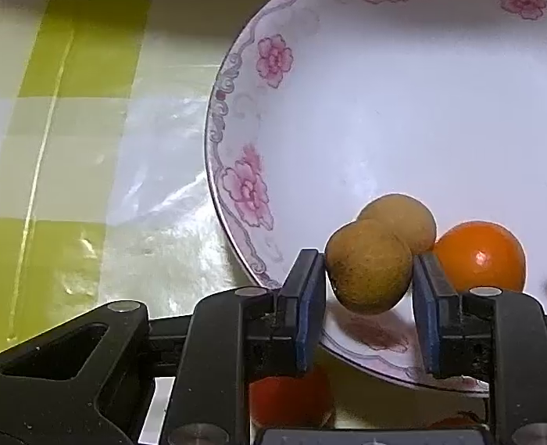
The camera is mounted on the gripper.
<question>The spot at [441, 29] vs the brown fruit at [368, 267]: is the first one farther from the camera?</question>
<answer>yes</answer>
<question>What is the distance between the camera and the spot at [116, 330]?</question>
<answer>94 mm</answer>
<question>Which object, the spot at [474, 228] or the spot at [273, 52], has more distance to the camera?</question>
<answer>the spot at [273, 52]</answer>
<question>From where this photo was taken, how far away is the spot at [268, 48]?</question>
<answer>209 mm</answer>
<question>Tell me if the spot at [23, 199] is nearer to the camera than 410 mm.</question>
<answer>yes</answer>
